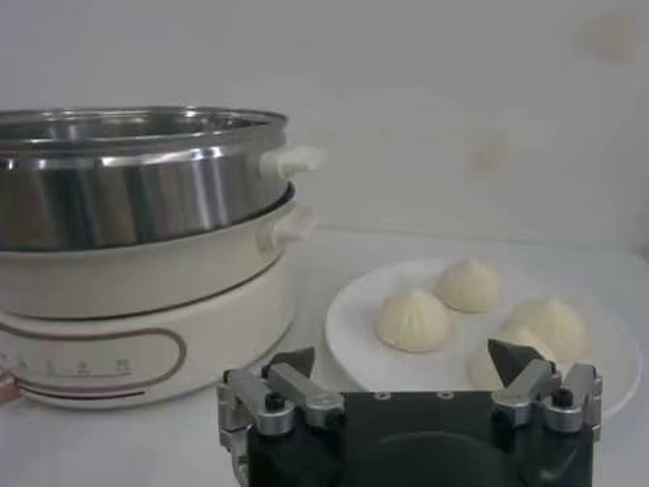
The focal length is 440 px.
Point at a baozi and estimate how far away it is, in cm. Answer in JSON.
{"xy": [416, 320], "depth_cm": 45.2}
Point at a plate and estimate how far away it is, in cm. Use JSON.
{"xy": [355, 331], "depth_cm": 46.4}
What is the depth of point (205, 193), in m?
0.34
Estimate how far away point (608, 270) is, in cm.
65.6
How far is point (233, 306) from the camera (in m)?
0.38
